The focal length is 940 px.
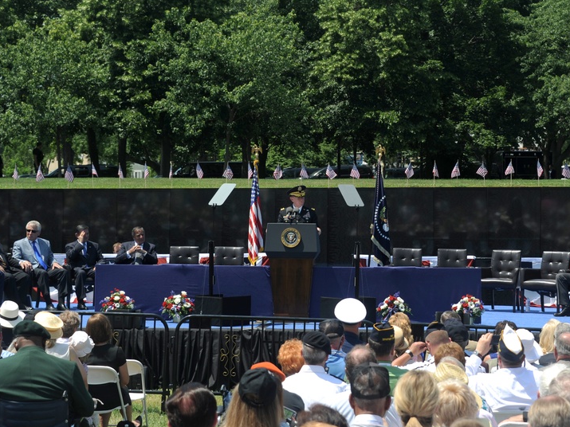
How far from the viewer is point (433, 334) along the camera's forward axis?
7.42 meters

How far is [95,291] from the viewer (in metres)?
14.7

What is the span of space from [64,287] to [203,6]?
26.2 m

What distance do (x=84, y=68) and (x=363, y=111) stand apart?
1171 cm

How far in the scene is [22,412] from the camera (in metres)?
6.07

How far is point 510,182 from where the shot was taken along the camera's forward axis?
25.9m

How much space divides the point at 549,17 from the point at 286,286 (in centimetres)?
3176

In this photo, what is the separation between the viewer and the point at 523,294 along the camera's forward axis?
1666 cm

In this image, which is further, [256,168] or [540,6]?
[540,6]

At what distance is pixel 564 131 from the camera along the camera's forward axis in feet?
145

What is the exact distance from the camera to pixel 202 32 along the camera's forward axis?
36620mm

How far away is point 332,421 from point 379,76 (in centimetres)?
3538

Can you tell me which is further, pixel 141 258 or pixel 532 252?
pixel 532 252

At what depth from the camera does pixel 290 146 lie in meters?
42.2

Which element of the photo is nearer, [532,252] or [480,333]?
[480,333]

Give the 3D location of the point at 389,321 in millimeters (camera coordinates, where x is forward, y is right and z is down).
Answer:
(8867, 988, 1022)

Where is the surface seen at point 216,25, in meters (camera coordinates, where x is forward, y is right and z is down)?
(37.86, -2.74, -7.54)

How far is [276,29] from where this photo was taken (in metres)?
39.7

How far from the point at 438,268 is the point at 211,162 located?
28733 millimetres

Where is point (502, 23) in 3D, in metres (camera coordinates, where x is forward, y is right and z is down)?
(43.56, 10.10, -8.83)

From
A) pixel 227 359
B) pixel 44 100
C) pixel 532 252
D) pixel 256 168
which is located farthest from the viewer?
pixel 44 100

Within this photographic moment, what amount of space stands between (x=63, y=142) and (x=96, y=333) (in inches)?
1173

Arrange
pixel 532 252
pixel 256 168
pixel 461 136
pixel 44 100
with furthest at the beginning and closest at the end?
pixel 461 136, pixel 44 100, pixel 532 252, pixel 256 168
